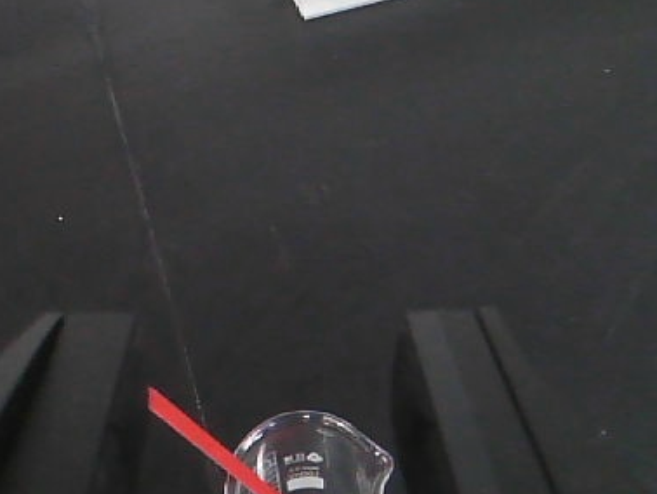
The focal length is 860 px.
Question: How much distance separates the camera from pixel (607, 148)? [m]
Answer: 0.536

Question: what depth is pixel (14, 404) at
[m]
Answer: 0.094

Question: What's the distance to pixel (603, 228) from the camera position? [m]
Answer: 0.496

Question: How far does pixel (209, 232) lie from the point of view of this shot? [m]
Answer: 0.503

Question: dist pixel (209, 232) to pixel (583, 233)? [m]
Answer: 0.213

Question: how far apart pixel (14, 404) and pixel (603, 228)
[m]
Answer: 0.445

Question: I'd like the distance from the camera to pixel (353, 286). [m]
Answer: 0.475

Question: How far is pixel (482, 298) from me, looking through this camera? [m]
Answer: 0.468

